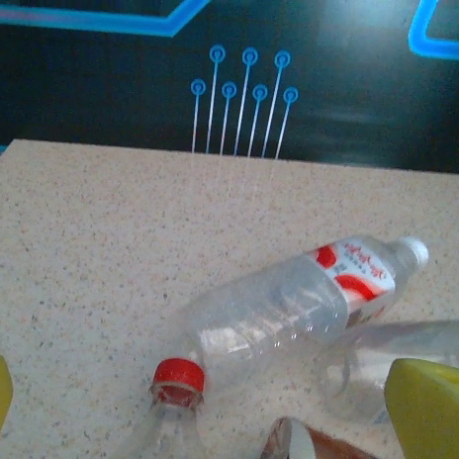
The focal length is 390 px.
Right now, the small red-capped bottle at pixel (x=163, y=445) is 14 centimetres from the gripper tips.
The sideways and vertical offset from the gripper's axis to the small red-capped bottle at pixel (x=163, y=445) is 2 centimetres to the left and 12 centimetres down.
